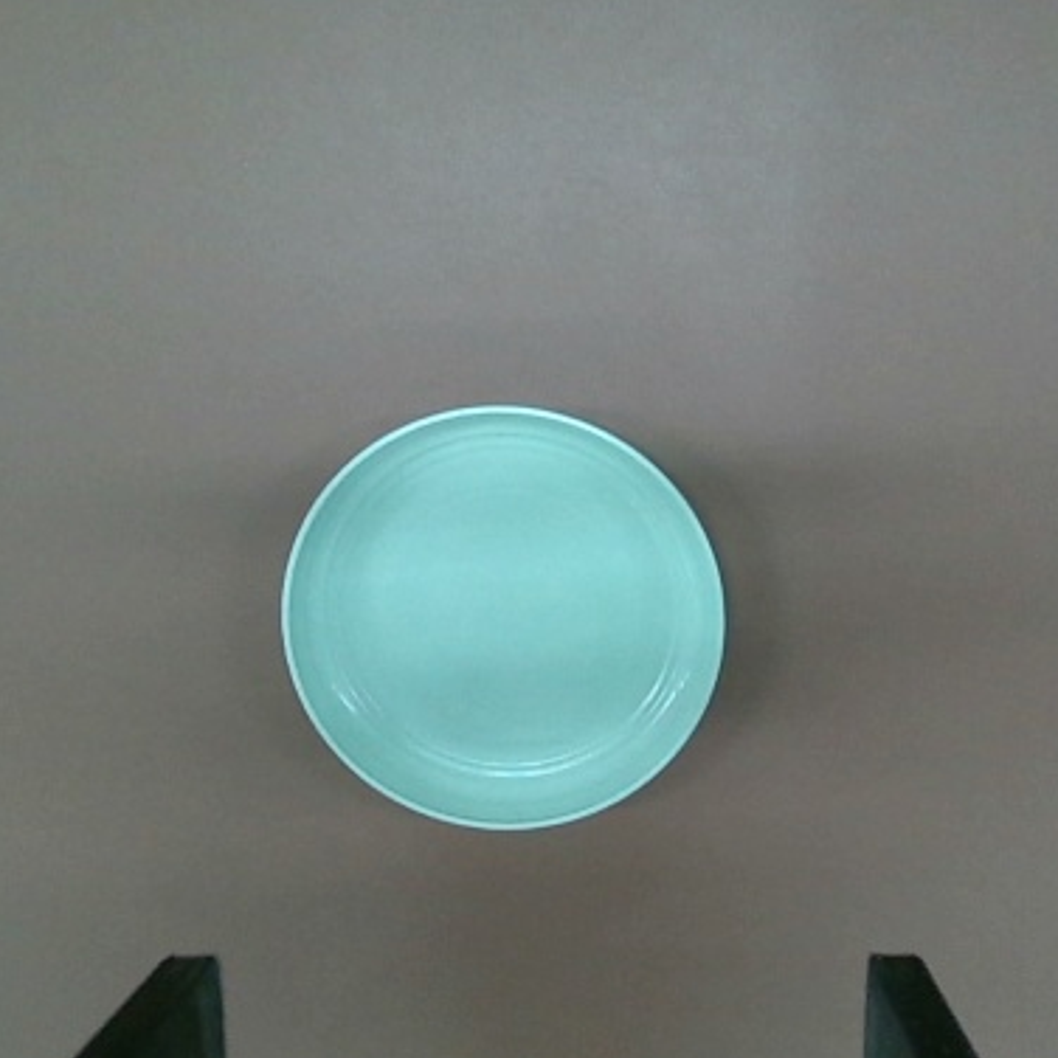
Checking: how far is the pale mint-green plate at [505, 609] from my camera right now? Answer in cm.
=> approx. 50.9 cm
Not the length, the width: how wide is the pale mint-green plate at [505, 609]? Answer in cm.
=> approx. 19.8 cm
